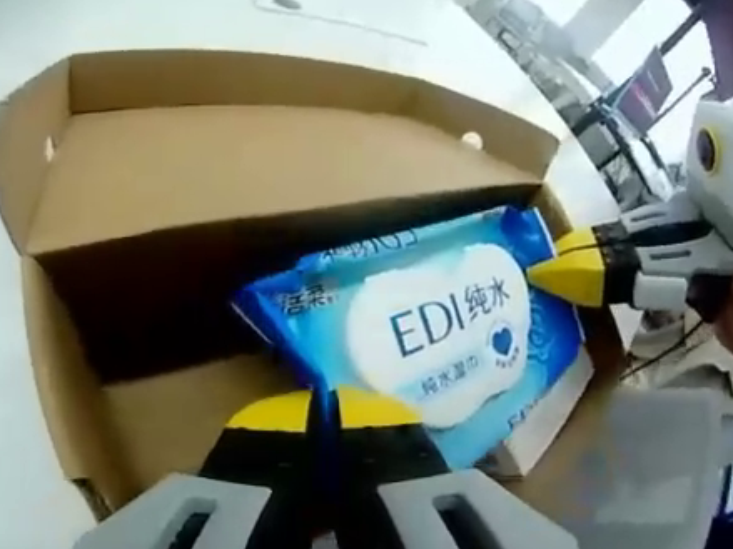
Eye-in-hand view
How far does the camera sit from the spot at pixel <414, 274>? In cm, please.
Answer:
15.0 cm
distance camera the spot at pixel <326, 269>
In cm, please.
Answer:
13.4 cm
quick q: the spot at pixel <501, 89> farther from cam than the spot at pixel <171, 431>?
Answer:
Yes
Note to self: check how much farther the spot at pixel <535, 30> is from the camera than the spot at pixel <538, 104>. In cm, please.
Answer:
271.3 cm
